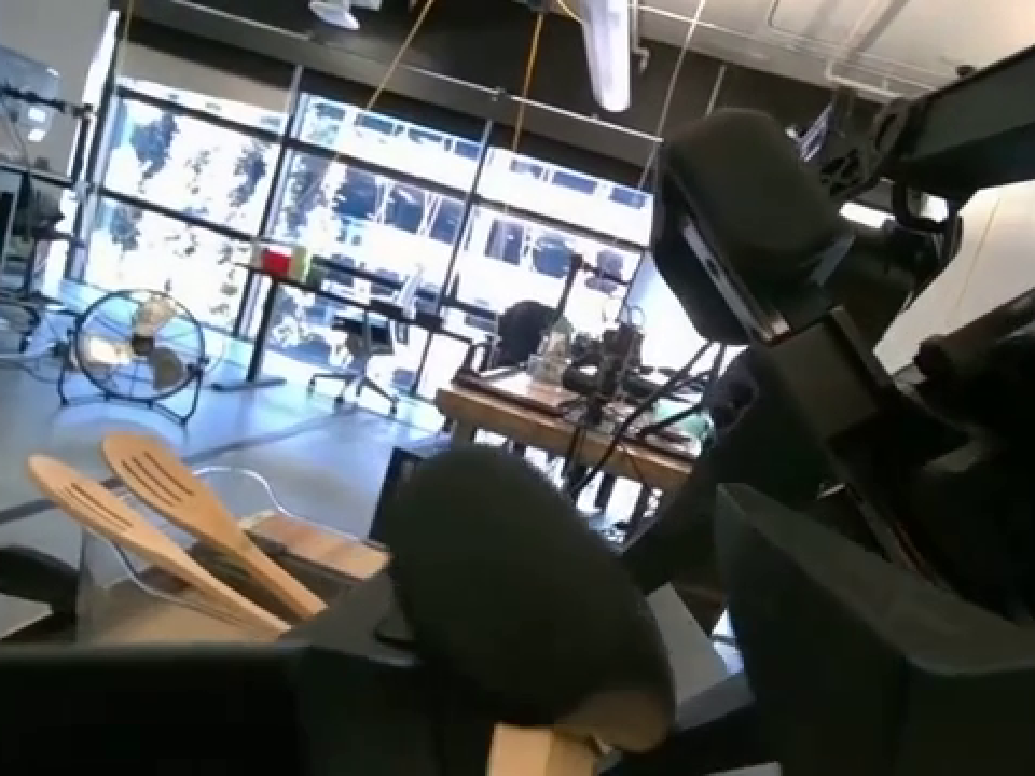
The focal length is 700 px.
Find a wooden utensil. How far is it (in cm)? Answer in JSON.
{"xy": [83, 496], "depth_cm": 39.2}
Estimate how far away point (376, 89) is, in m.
4.386
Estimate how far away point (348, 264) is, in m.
4.453
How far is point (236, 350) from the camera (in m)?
4.451
